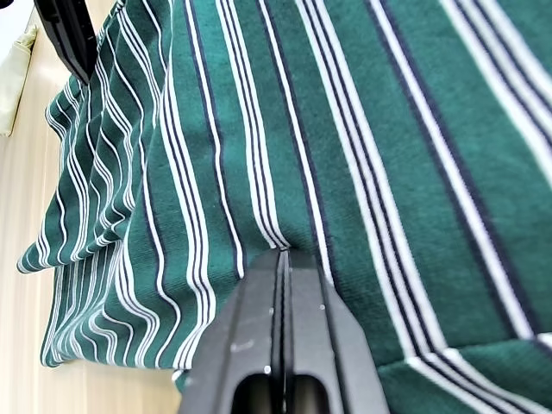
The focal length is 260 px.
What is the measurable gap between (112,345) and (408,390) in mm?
143

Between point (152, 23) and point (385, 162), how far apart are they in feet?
0.579

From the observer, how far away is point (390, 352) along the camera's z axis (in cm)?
7.7

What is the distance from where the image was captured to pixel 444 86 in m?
0.074

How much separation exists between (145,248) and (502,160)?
5.24 inches

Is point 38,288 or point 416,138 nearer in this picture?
point 416,138

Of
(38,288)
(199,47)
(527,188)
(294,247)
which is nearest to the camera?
(527,188)

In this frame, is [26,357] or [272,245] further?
[26,357]

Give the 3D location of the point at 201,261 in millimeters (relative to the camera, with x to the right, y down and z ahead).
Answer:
(-33, 15, 109)

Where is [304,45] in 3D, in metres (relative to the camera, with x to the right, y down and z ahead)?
(0.009, -0.065, 0.093)

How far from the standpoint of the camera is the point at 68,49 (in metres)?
0.217

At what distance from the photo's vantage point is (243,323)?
0.062m

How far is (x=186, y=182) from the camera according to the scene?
115mm

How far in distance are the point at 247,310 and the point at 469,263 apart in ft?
0.195

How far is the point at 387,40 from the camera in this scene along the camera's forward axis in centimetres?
8.0

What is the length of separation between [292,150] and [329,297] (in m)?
0.054

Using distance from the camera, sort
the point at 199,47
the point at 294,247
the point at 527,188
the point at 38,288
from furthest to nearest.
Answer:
the point at 38,288 → the point at 199,47 → the point at 294,247 → the point at 527,188

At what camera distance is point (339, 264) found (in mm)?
84

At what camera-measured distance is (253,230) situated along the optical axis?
99 millimetres

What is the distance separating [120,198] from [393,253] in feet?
0.564

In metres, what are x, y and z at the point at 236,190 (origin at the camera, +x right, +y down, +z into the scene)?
(-0.017, -0.014, 0.105)

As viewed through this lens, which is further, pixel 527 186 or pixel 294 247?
pixel 294 247

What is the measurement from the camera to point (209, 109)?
0.114 m
